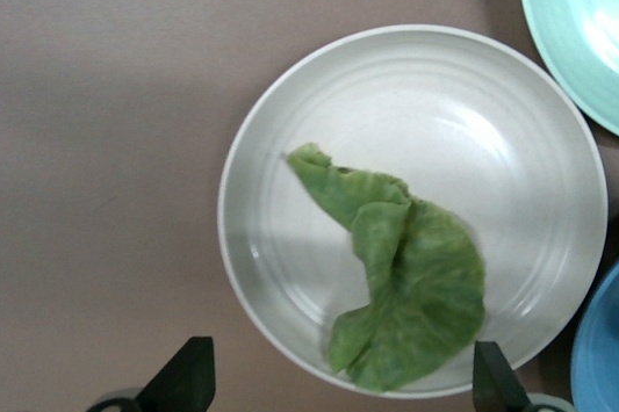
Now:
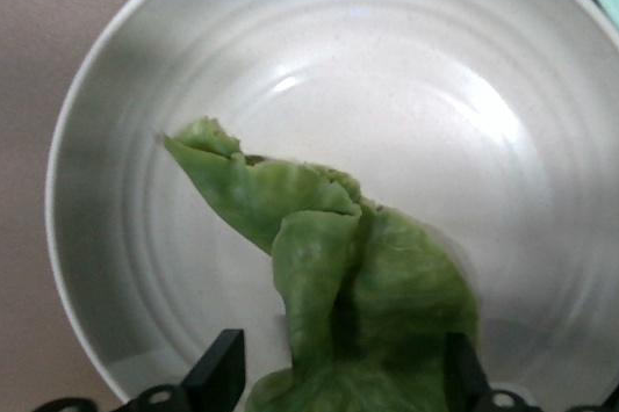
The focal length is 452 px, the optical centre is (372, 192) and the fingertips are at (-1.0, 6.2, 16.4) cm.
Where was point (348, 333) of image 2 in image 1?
[400, 282]
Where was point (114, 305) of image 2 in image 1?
[249, 263]
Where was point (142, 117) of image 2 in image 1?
[272, 143]
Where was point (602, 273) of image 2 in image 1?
[564, 245]
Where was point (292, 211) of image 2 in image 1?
[366, 202]
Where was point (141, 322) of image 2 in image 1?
[264, 274]
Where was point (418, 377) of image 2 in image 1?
[444, 315]
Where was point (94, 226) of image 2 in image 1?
[240, 212]
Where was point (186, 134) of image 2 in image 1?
[300, 153]
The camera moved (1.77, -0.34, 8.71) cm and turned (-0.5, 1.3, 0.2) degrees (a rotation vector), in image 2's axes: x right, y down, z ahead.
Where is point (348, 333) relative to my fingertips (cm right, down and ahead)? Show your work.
Same point in image 1: (400, 282)
Lens distortion: small
Without the rotation = (400, 282) rotated by (0.5, -1.3, -0.2) degrees = (390, 278)
Parallax in y = 278 - 333 = -55 px
Pixels from centre = 278 - 192 = 86 px
Depth = (focal length × move down - pixels from centre × move ahead) / parallax = (452 × (-0.34) - 86 × 8.71) / (-55) = (-153.68 - 749.06) / (-55) = -902.74 / (-55) = 16.4 cm
Right of the camera = (x - centre x) × depth / focal length = (348 - 372) × 16.4 / 452 = -0.9 cm
Down from the camera = (y - centre y) × depth / focal length = (333 - 192) × 16.4 / 452 = 5.1 cm
From the fingertips = (right, down, depth) - fingertips = (-0.9, 5.1, 16.4) - (-1.0, 6.2, 16.4) = (0.1, -1.1, 0.0) cm
Between the fingers? maybe
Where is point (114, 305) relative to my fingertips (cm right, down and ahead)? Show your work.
Same point in image 1: (249, 263)
Lens distortion: small
Without the rotation = (249, 263) rotated by (0.5, -1.3, -0.2) degrees = (238, 260)
Parallax in x = 238 - 114 = 124 px
Pixels from centre = 238 - 372 = -134 px
Depth = (focal length × move right - pixels from centre × move ahead) / parallax = (452 × 1.77 - (-134) × 8.71) / 124 = (800.04 - (-1167.14)) / 124 = 1967.18 / 124 = 15.9 cm
Right of the camera = (x - centre x) × depth / focal length = (114 - 372) × 15.9 / 452 = -9.1 cm
Down from the camera = (y - centre y) × depth / focal length = (305 - 192) × 15.9 / 452 = 4.0 cm
From the fingertips = (right, down, depth) - fingertips = (-9.1, 4.0, 15.9) - (-1.0, 6.2, 16.4) = (-8.1, -2.2, -0.5) cm
Between the fingers? no
